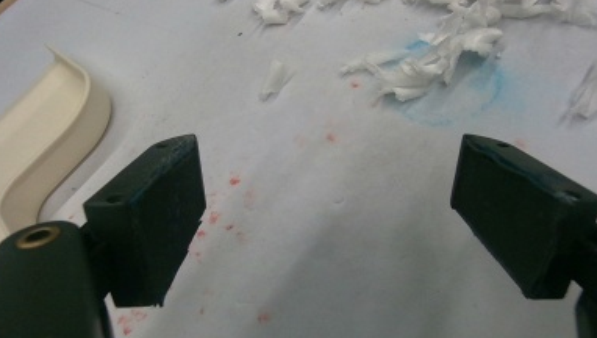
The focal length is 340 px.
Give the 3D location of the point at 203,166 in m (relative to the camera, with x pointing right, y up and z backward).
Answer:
(-0.043, 0.001, -0.158)

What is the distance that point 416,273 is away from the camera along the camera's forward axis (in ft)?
0.355

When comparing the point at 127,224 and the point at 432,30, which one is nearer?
the point at 127,224

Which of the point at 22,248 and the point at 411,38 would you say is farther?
the point at 411,38

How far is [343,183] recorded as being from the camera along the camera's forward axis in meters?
0.132

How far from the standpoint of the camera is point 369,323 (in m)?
0.106

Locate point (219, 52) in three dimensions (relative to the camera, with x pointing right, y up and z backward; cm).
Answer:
(-4.5, 6.6, -19.6)

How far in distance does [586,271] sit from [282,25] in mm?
174

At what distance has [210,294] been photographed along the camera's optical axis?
0.127 m

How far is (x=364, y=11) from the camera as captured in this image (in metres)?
0.175

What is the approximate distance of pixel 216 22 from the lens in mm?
212

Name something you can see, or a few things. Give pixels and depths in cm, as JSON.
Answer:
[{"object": "blue stain", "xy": [449, 89], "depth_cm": 13.8}]

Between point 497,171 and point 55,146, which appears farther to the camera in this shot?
point 55,146

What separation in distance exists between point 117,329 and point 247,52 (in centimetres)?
14.4

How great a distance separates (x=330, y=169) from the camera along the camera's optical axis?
0.137m

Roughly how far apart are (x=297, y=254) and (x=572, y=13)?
148mm

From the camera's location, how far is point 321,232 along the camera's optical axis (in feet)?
0.410
